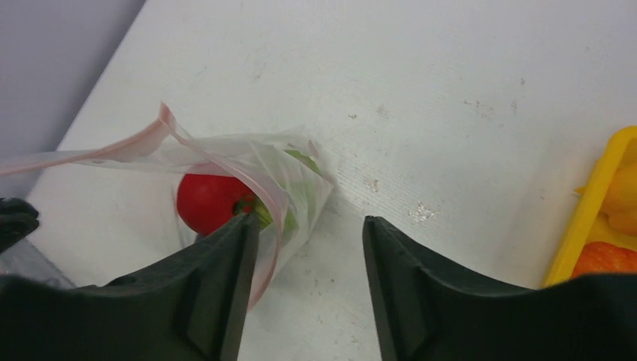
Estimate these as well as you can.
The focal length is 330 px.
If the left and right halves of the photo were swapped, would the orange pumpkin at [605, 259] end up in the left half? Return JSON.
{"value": "yes"}

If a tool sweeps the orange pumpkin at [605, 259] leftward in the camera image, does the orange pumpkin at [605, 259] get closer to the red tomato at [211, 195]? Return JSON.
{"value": "yes"}

